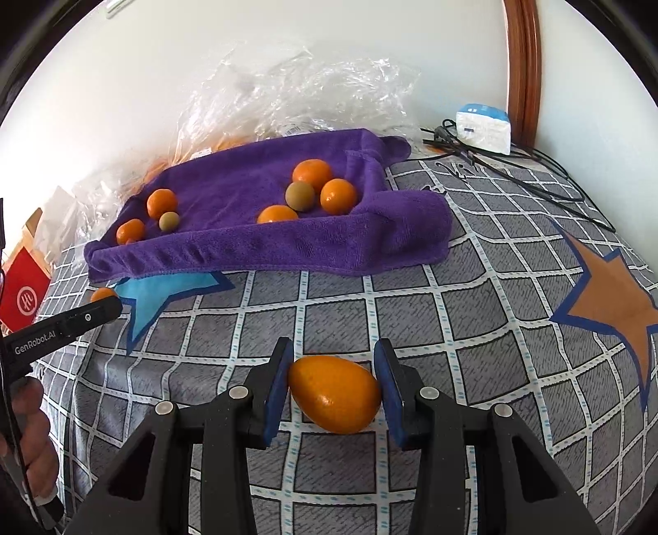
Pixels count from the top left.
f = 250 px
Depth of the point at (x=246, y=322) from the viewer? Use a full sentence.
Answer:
Looking through the camera, the point at (x=246, y=322) is about 15.7cm away.
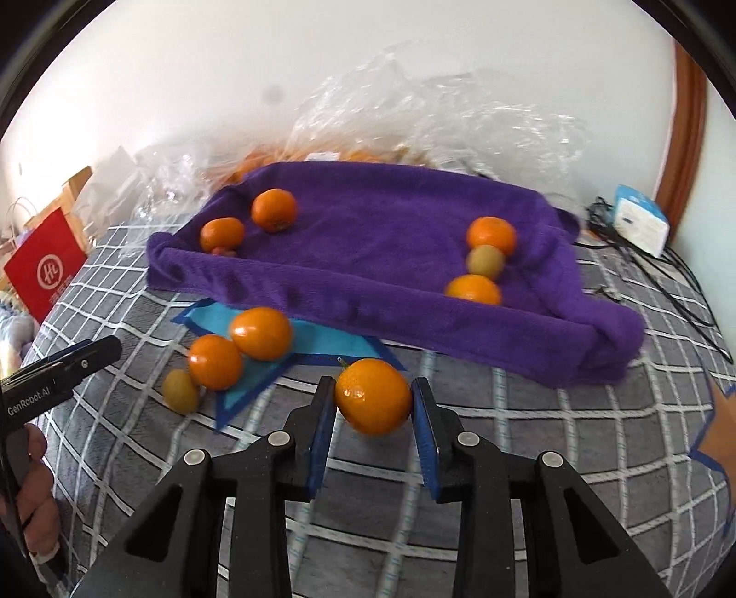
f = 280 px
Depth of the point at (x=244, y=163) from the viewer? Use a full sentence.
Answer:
Looking through the camera, the point at (x=244, y=163) is about 33.1cm away.
